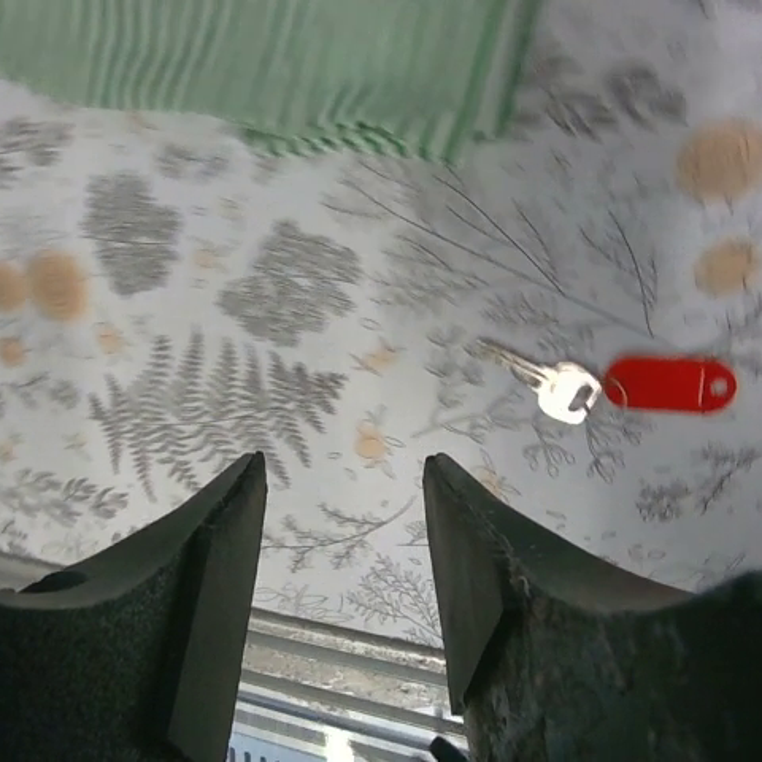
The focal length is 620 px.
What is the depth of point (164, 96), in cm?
27.3
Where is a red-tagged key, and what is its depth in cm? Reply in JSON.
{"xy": [677, 384], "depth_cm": 24.8}
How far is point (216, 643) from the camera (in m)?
0.094
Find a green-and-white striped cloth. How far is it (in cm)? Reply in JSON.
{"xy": [400, 78], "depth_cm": 23.7}
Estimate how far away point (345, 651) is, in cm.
34.3
